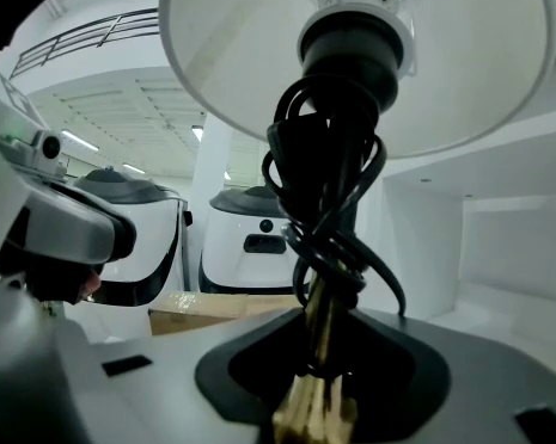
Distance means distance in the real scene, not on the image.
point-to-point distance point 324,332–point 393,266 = 169 millimeters
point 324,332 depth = 82 millimeters
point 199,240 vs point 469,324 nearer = point 469,324
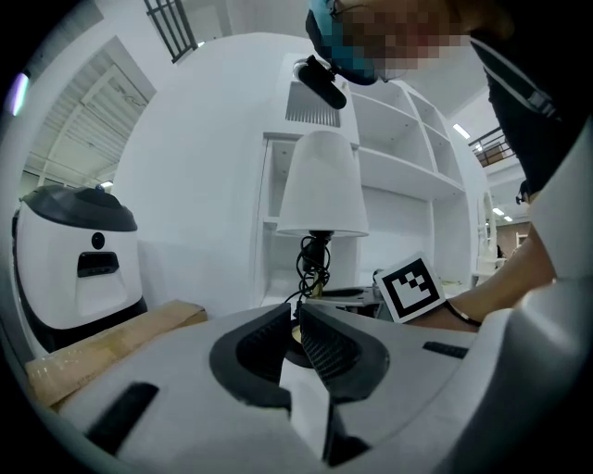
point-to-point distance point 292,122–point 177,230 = 644 millimeters
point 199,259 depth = 527 millimeters
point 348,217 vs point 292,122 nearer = point 348,217
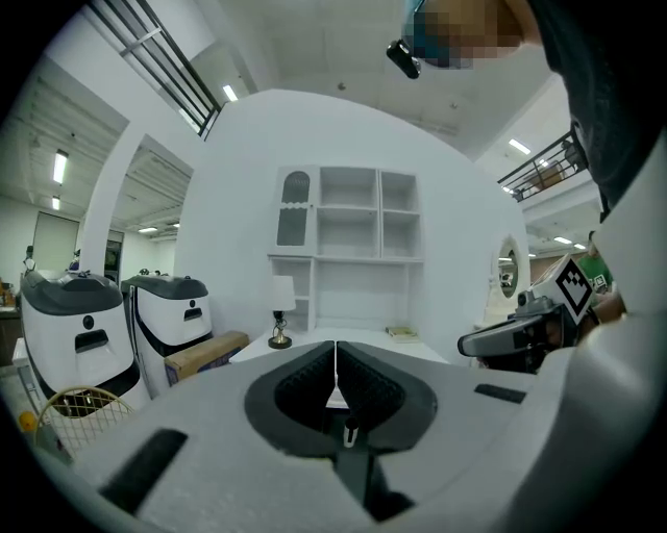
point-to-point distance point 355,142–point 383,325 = 1618 millimeters
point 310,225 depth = 931 millimeters
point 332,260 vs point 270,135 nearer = point 332,260
